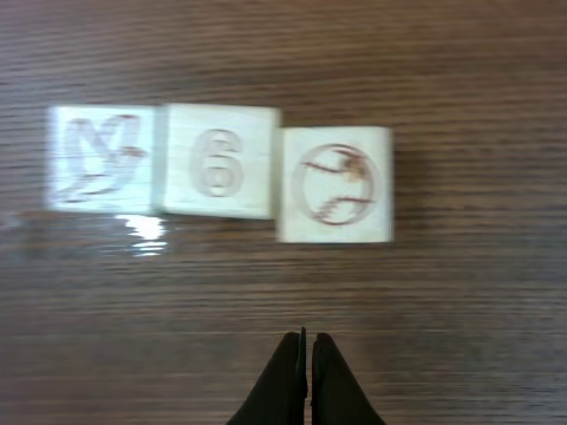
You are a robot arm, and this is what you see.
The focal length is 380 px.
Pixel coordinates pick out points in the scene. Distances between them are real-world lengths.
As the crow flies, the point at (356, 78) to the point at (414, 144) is 3.0 cm.
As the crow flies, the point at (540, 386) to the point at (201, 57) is 16.2 cm.
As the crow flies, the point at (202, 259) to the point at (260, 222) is 2.4 cm.
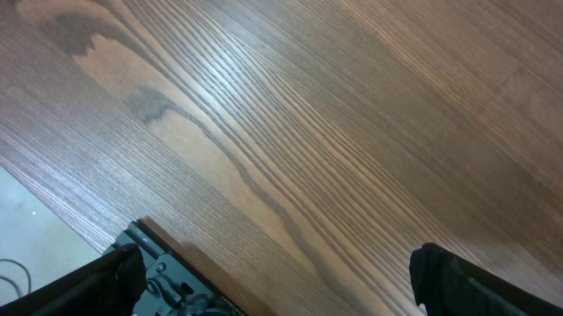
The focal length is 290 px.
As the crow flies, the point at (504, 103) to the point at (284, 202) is 30.6 cm.
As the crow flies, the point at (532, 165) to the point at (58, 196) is 57.5 cm.
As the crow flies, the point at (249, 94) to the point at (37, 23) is 27.2 cm.
